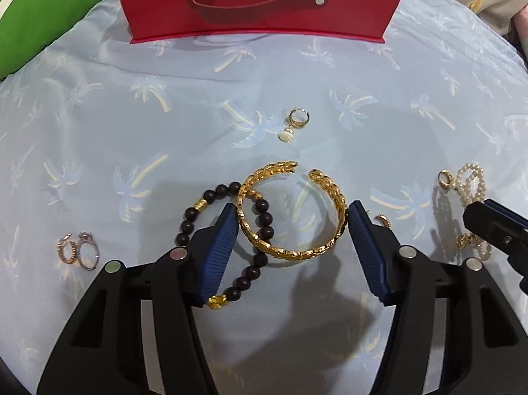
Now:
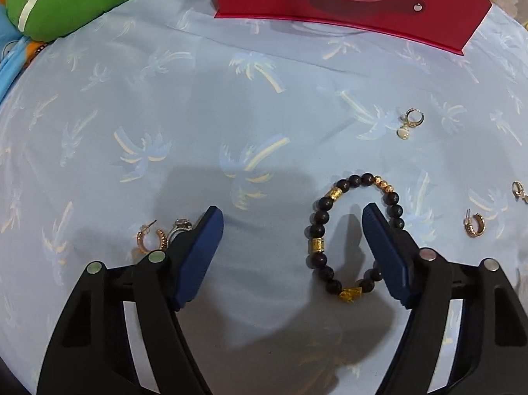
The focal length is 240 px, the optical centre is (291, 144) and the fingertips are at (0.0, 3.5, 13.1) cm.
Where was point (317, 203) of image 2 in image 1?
[185, 213]
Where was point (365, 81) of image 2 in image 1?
[254, 87]
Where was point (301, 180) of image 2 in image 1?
[174, 193]
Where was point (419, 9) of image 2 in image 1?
[322, 3]
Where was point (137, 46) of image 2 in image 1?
[64, 81]
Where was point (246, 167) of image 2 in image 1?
[132, 185]
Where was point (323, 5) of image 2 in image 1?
[214, 18]
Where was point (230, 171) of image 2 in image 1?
[120, 189]
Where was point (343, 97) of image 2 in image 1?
[225, 107]
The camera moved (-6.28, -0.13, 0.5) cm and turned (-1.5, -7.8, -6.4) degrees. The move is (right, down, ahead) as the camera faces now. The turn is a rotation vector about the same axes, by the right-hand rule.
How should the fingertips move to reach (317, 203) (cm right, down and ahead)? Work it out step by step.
Match in image 1: (185, 213)
Lens distortion: too large to triangulate
Estimated depth ~ 13.1 cm
Right of the camera ~ 1.4 cm
Down from the camera ~ 3.4 cm
From the fingertips = (right, down, depth) - fingertips = (1.4, 3.4, 13.1) - (0.0, 3.5, 13.1) = (1.4, -0.1, 0.0) cm
Between the fingers? yes
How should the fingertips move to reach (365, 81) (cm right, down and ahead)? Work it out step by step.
Match in image 1: (254, 87)
Lens distortion: too large to triangulate
Estimated depth ~ 19.3 cm
Right of the camera ~ 6.3 cm
Down from the camera ~ -5.4 cm
From the fingertips = (right, down, depth) - fingertips = (6.3, -5.4, 19.3) - (0.0, 3.5, 13.1) = (6.3, -8.9, 6.2) cm
Between the fingers? no
